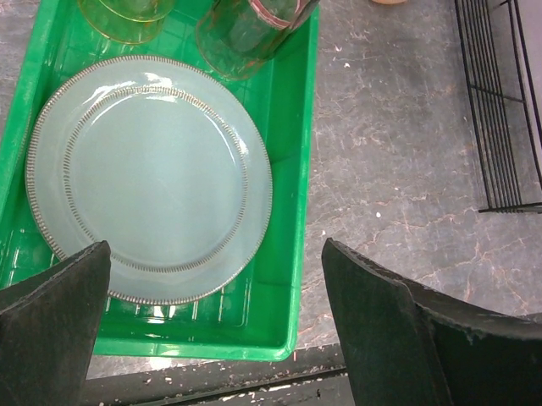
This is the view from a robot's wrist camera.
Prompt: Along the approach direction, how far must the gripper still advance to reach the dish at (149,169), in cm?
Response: 15.1

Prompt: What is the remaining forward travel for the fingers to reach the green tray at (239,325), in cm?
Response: 5.4

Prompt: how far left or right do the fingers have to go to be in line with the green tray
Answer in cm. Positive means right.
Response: +1.9

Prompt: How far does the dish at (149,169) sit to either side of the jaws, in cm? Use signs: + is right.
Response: -6.1

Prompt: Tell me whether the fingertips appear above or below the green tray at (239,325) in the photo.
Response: above

